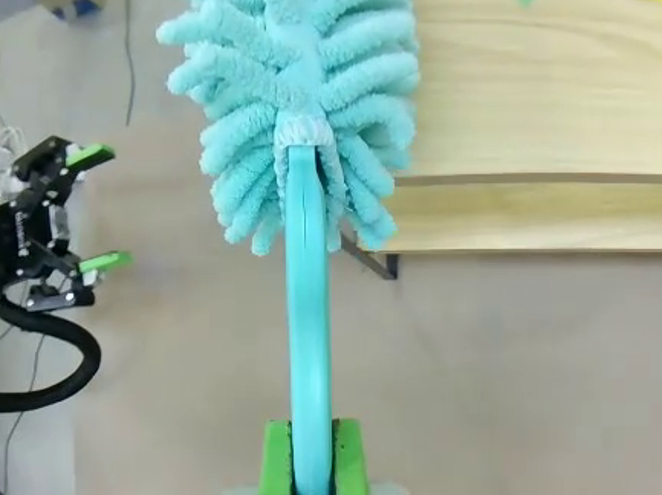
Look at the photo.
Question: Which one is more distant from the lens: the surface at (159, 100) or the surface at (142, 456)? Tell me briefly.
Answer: the surface at (159, 100)

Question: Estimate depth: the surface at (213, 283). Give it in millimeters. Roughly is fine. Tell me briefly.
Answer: About 606 millimetres from the camera.

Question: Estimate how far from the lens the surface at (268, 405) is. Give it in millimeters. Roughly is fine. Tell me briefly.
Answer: Approximately 569 millimetres.

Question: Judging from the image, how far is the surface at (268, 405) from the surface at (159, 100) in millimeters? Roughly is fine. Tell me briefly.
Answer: 1422 millimetres or so.

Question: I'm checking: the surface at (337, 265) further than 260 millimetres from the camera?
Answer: Yes.

